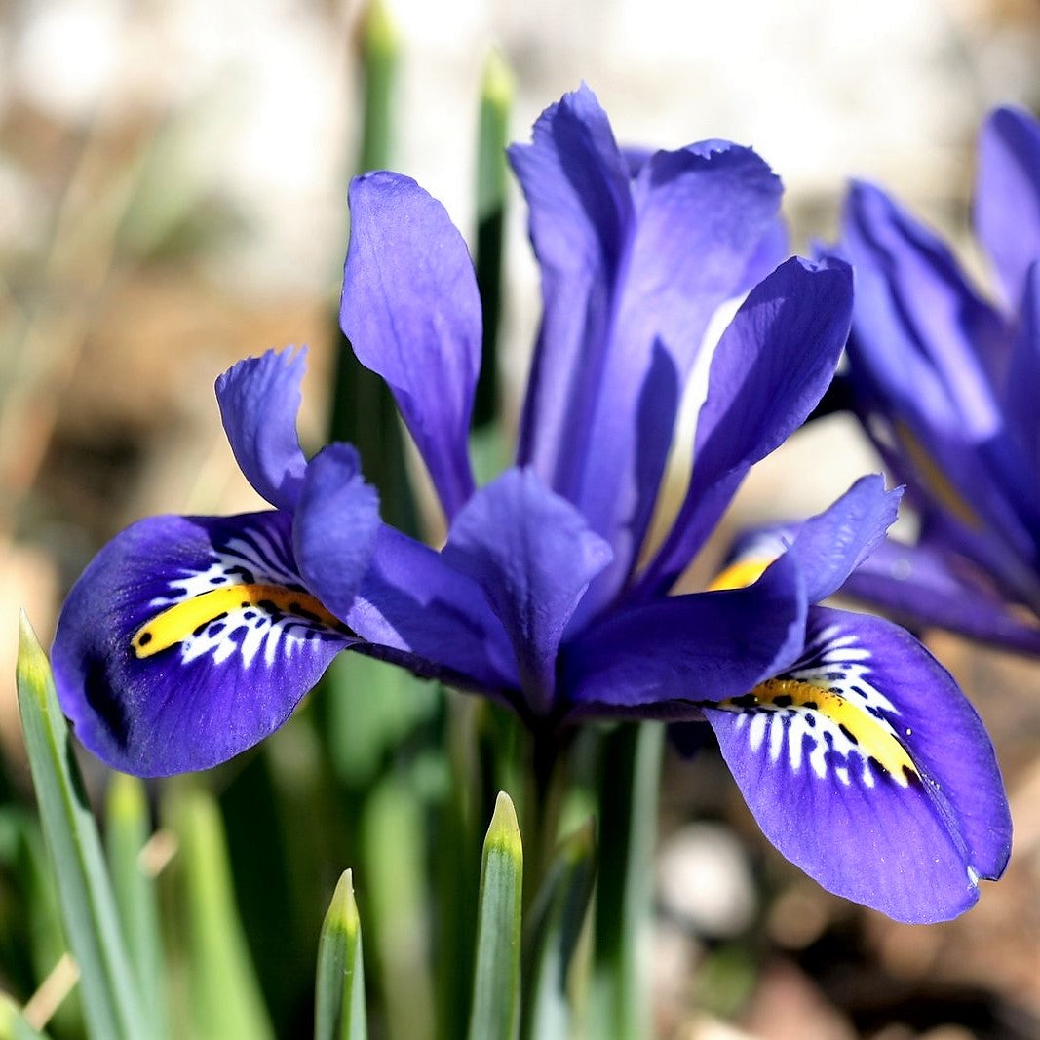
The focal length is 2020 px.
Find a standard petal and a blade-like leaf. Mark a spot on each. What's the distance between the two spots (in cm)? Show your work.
Standard petal: pixel (627, 305), depth ≈ 14.7 cm
Blade-like leaf: pixel (136, 891), depth ≈ 14.9 cm
Gap in the image plane ≈ 5.6 cm
Depth gap = 14.9 − 14.7 = 0.2 cm
Distance = √(gap in the image plane² + depth gap²) = √(5.6² + 0.2²) = 5.6 cm
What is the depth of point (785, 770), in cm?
13.0
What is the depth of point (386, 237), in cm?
13.5
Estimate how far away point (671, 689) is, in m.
0.13
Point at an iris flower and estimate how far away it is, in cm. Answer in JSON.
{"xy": [562, 525], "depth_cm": 12.5}
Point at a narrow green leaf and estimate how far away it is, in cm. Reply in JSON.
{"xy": [492, 222], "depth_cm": 16.0}
